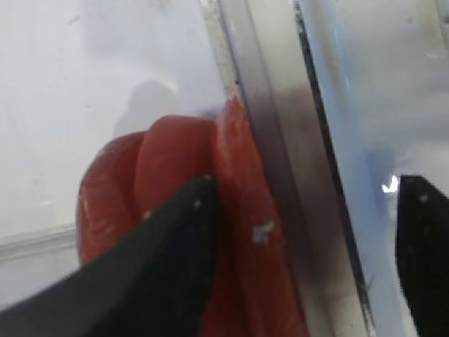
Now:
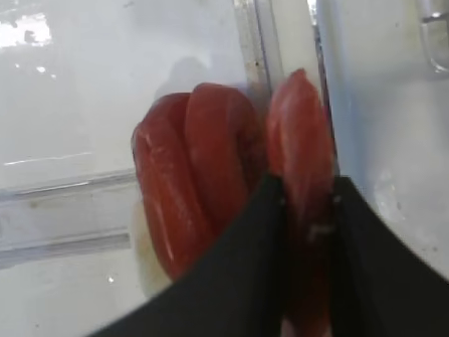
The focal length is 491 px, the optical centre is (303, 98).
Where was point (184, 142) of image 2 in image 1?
[134, 205]
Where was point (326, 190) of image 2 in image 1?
on the gripper
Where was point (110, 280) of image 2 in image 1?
out of view
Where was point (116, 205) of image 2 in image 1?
hidden
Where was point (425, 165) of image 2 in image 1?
out of view
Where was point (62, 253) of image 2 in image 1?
hidden
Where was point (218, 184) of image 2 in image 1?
hidden
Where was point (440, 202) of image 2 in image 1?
out of view
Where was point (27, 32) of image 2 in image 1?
out of view
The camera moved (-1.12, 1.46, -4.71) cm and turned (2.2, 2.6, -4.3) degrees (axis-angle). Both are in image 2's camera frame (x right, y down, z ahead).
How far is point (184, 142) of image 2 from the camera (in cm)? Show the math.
In image 1: (134, 205)
Lens distortion: small
With the camera's turn undone = (134, 205) rotated by (-2.2, -2.6, 4.3) degrees = (99, 213)
Disparity in x = 99 - 184 = -85 px
Pixels from centre = 99 - 303 = -204 px
Depth = (focal length * move right - pixels from centre * move ahead) / disparity = (491 * (-1.12) - (-204) * (-4.71)) / (-85) = (-549.92 - 960.84) / (-85) = -1510.76 / (-85) = 17.8 cm
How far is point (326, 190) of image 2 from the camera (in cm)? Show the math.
In image 1: it moves with the camera, so can't triangulate
Depth by eye ≈ 10.8 cm
